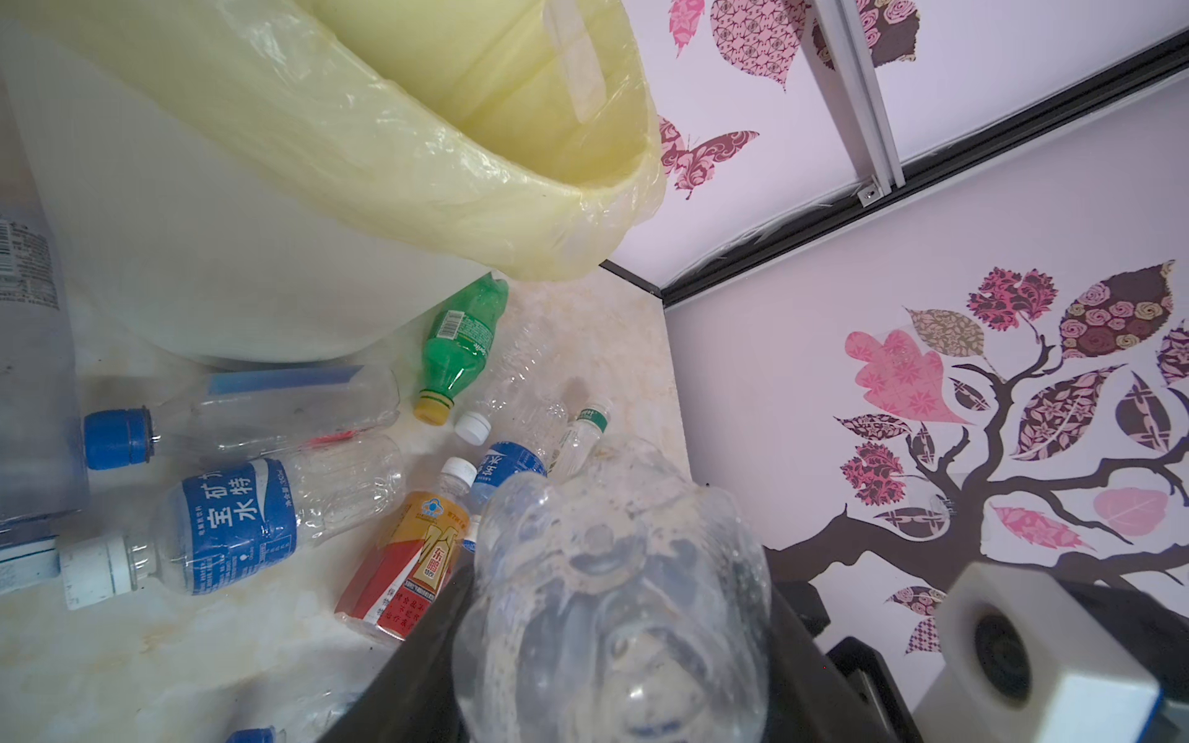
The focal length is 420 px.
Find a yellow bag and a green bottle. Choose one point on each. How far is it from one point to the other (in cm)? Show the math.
Yellow bag: pixel (386, 106), depth ≈ 11.2 cm
Green bottle: pixel (460, 338), depth ≈ 39.1 cm
Difference across the image ≈ 9.0 cm
Depth difference = 39.1 − 11.2 = 27.9 cm
Total distance = √(difference across the image² + depth difference²) = √(9.0² + 27.9²) = 29.3 cm
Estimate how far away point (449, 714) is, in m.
0.070
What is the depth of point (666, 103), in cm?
52.2
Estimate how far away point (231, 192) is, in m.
0.147
